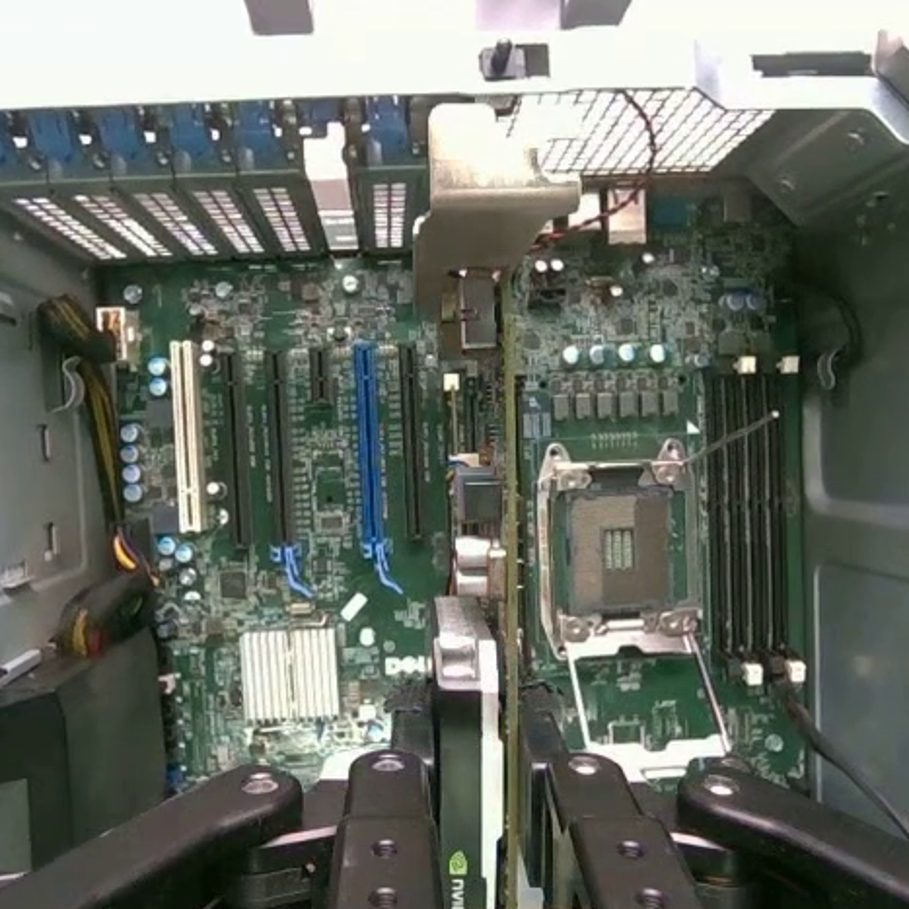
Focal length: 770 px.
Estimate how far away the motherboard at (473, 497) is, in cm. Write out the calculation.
True size ≈ 31.8 cm
Endpoints: (124, 506), (797, 489)
Apparent size = √((797 - 124)² + (506 - 489)²) = 673 px
Depth = focal length × true size / apparent size = 770 × 31.8 / 673 = 36.4 cm
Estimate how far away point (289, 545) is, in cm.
34.9
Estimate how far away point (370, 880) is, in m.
0.08
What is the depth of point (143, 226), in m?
0.30
